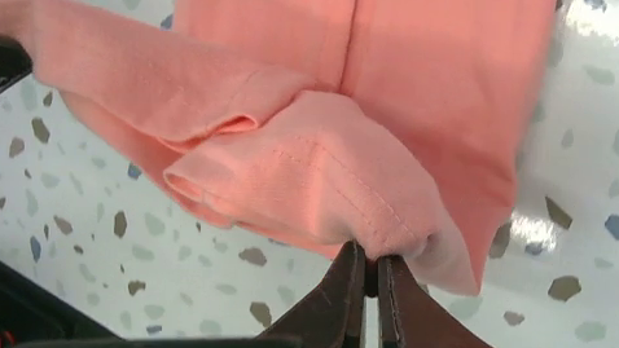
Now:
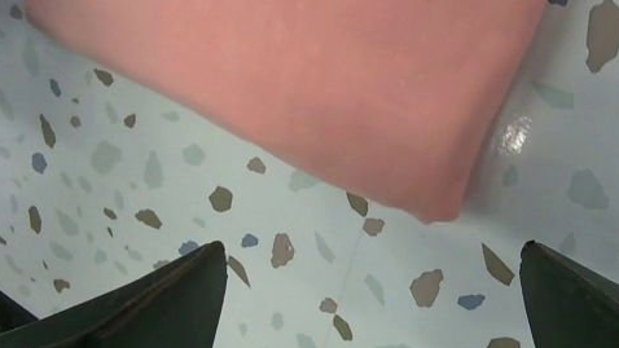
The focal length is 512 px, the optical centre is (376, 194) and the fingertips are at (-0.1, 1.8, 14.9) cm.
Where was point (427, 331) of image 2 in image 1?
[498, 280]
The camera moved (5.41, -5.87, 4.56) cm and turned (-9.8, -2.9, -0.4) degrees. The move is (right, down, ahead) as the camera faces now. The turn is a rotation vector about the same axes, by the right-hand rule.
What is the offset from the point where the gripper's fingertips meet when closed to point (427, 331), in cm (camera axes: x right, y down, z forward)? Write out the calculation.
Match in image 1: (498, 280)
Lens distortion: small
Without the rotation = (498, 280) rotated by (9.8, 2.9, 0.4) degrees = (524, 193)
Parallax in y = 193 − 331 = -138 px
Pixels from centre = 193 − 194 = -1 px
Depth = (focal length × move down − pixels from centre × move ahead) ÷ parallax = (512 × (-5.87) − (-1) × 4.56) ÷ (-138) = (-3005.44 − (-4.56)) ÷ (-138) = -3000.88 ÷ (-138) = 21.7 cm
Right of the camera = (x − centre x) × depth ÷ focal length = (427 − 376) × 21.7 ÷ 512 = 2.2 cm
Down from the camera = (y − centre y) × depth ÷ focal length = (331 − 194) × 21.7 ÷ 512 = 5.8 cm
From the fingertips = (right, down, depth) − fingertips = (2.2, 5.8, 21.7) − (-0.1, 1.8, 14.9) = (2.3, 4.0, 6.8) cm
Would closing now pinch that exact spot? no
